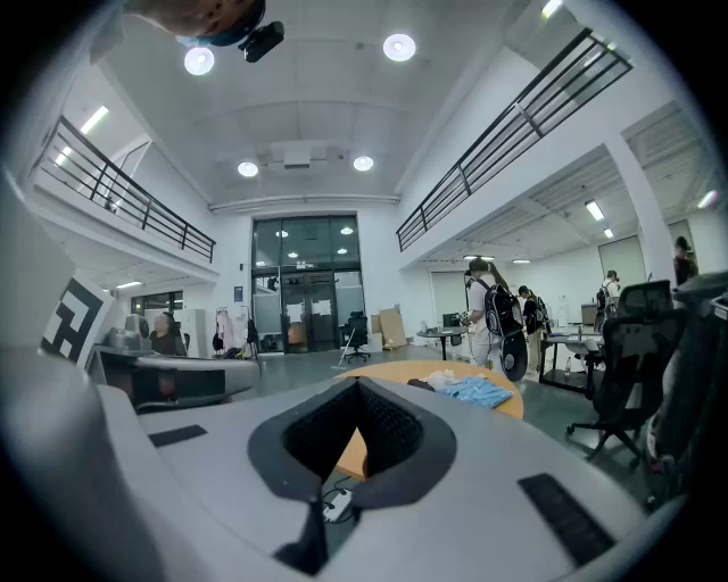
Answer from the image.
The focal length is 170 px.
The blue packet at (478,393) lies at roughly 0.5 m from the camera.
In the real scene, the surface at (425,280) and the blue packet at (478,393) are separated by 5.2 m, point to point.
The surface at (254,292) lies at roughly 4.5 m from the camera.
